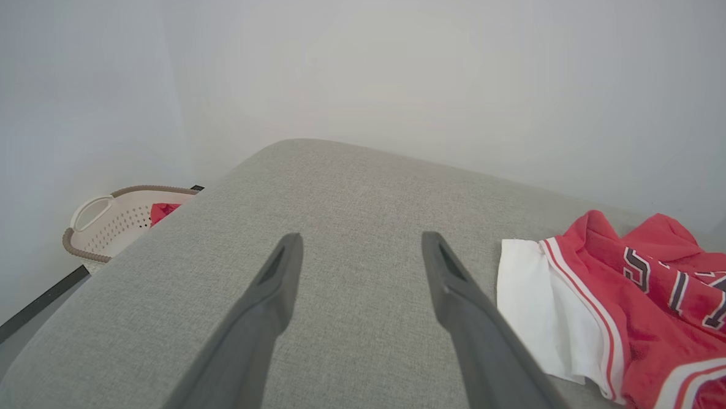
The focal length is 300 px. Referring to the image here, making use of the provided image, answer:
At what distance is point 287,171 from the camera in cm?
44.5

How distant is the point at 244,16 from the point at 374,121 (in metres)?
0.363

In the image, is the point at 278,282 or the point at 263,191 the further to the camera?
the point at 263,191

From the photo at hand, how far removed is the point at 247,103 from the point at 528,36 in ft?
2.118

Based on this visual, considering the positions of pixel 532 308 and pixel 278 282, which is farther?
pixel 532 308

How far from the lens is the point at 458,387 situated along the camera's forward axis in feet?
0.690

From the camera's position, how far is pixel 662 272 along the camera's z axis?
25.7 centimetres

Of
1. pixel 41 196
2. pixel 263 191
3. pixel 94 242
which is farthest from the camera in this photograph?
pixel 94 242

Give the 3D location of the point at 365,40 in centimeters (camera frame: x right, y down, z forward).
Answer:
(0.5, -34.0, 62.8)

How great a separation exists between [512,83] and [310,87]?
1.440 ft

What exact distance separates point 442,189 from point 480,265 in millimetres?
151

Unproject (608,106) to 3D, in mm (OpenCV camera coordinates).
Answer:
(487, -195, 578)

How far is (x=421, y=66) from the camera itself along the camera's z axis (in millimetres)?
628

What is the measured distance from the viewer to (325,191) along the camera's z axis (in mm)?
398

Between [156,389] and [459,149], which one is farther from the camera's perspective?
[459,149]

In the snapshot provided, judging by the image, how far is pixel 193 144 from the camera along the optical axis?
887 millimetres

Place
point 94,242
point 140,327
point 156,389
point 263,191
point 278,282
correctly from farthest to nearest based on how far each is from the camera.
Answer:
point 94,242 → point 263,191 → point 140,327 → point 156,389 → point 278,282

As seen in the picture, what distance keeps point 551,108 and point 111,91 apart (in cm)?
93.4

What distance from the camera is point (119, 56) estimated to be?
643 millimetres

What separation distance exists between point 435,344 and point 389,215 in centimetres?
16.1

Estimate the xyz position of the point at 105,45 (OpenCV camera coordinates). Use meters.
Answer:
(-0.532, -0.328, 0.609)

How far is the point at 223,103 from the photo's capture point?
2.594 ft

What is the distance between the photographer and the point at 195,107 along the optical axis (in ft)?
2.683
